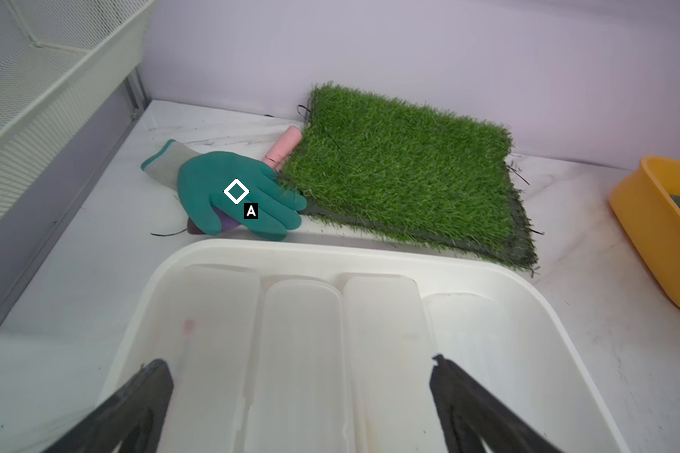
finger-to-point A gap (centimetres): 26.7
